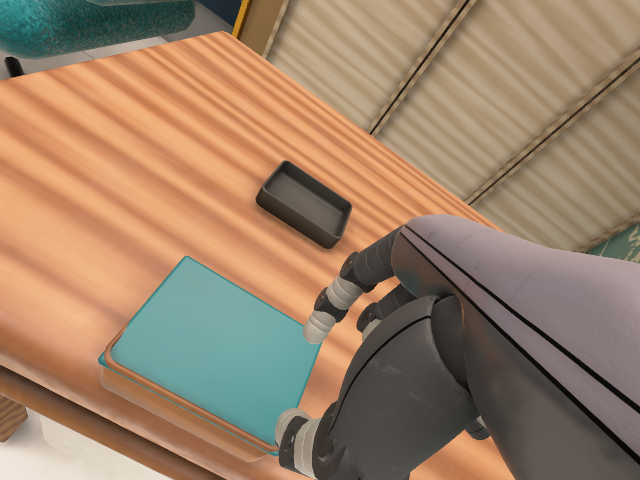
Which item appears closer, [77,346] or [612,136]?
[77,346]

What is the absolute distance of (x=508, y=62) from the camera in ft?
3.319

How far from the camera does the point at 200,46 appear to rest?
605 mm

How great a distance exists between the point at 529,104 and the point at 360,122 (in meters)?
0.554

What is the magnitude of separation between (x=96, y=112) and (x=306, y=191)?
0.271 metres

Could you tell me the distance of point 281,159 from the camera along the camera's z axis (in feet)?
1.677

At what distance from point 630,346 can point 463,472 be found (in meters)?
0.377

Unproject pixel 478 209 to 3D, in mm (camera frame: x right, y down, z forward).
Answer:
(639, -123, 1323)

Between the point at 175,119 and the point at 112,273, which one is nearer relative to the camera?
the point at 112,273

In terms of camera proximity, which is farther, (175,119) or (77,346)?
(175,119)

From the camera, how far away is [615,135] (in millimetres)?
1051

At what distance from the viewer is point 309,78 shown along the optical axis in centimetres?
119.4

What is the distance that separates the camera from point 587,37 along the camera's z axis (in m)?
0.930

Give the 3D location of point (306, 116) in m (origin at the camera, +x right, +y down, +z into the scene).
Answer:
(-0.027, -0.244, 0.648)

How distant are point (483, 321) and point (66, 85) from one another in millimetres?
496

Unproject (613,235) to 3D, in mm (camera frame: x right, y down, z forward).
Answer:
(1089, -17, 1218)

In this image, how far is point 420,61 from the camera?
105.0 centimetres

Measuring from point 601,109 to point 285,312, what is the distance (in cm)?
123.4

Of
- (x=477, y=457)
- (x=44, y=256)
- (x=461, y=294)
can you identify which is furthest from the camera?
(x=477, y=457)

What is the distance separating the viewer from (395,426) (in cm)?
7.4

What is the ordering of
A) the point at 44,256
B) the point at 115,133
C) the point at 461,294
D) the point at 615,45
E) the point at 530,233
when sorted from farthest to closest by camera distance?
the point at 530,233 > the point at 615,45 > the point at 115,133 > the point at 44,256 > the point at 461,294

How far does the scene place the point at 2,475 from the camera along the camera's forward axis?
0.676 m

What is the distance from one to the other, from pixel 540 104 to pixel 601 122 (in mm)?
195
